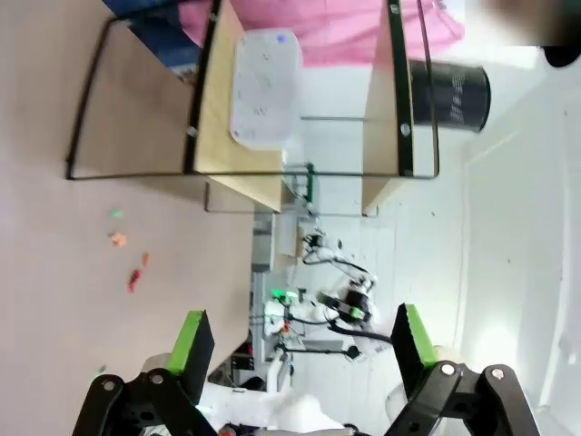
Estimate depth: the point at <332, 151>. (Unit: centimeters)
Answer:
Looks like 364.1 centimeters.
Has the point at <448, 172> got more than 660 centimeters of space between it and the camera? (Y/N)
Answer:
N
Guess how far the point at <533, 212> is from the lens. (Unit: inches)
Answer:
Roughly 95.5 inches from the viewpoint.
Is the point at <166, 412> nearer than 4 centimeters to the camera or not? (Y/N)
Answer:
N
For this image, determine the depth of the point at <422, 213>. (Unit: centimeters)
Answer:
Looks like 383.0 centimeters.
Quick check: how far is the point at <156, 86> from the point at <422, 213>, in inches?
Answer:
Best guess: 150.0 inches.
